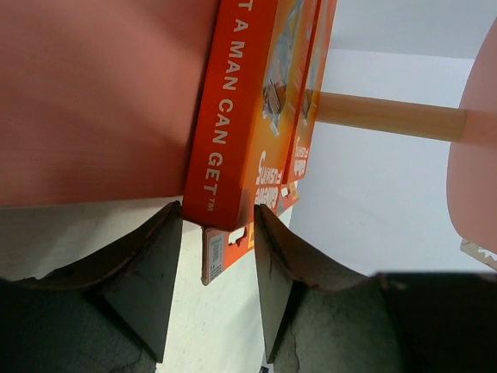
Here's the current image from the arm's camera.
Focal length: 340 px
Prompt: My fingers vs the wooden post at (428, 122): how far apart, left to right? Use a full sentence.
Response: To line the gripper up with the wooden post at (428, 122), it needs to move 176 millimeters to the right.

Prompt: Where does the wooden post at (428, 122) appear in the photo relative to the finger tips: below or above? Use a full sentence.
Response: In the photo, the wooden post at (428, 122) is above the finger tips.

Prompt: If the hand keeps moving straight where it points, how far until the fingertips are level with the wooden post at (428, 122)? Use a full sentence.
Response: Along the tool axis, the wooden post at (428, 122) sits beyond the tool tip by 140 millimeters.

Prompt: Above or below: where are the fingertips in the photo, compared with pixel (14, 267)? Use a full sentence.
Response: The fingertips appear above pixel (14, 267) in the photo.

